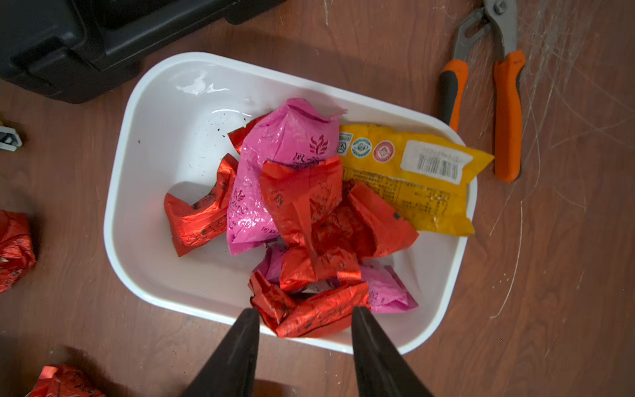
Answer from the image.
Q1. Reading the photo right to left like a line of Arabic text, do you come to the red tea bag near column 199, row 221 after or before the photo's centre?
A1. After.

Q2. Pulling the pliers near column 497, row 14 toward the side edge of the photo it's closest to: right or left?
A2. Right.

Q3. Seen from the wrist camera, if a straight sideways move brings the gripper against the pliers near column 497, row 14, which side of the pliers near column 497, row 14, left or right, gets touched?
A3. Left.

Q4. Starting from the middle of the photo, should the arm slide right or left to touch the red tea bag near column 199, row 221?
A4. Left.

